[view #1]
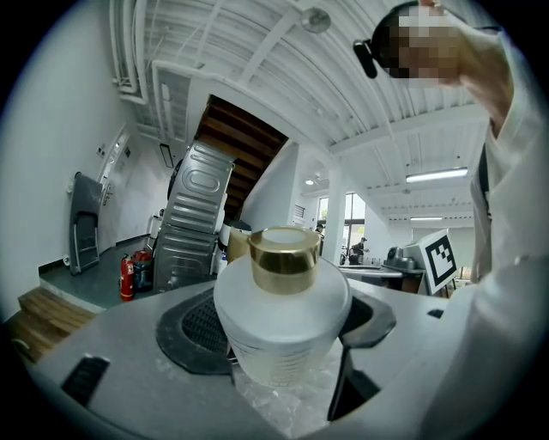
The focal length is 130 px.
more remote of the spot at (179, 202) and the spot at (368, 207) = spot at (368, 207)
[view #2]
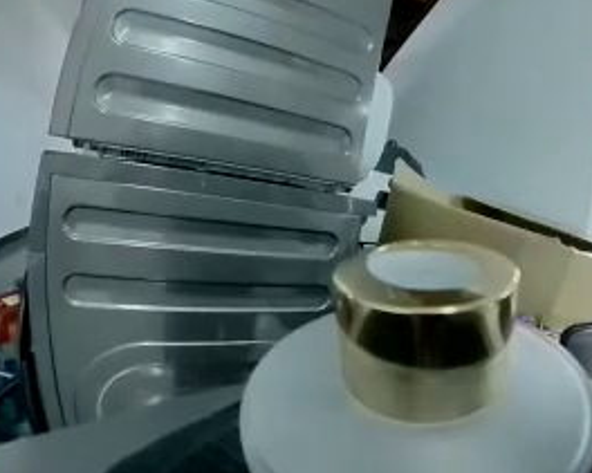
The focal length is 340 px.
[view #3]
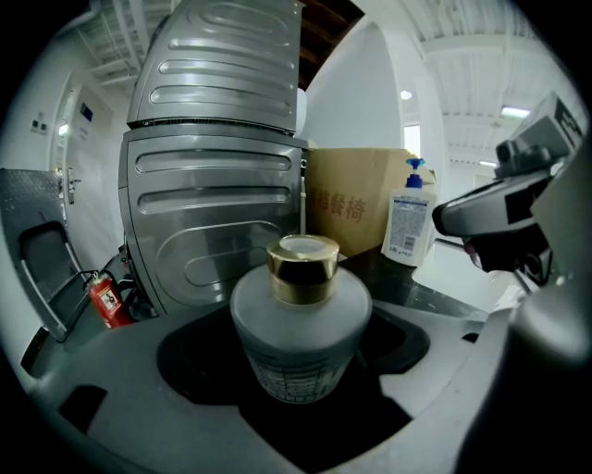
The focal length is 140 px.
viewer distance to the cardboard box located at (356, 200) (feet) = 1.6
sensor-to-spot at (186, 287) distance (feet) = 1.0
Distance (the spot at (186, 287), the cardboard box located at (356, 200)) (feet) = 2.0
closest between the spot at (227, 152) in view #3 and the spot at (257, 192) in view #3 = spot at (227, 152) in view #3
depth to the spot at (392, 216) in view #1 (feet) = 15.0
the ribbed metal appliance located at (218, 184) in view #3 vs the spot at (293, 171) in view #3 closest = ribbed metal appliance located at (218, 184) in view #3
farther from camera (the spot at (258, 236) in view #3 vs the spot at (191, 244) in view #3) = spot at (258, 236) in view #3
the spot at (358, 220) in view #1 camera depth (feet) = 21.1
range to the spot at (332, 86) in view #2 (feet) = 1.7
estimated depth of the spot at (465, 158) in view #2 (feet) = 4.2
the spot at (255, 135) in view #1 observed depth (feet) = 5.7
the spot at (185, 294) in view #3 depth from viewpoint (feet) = 1.0
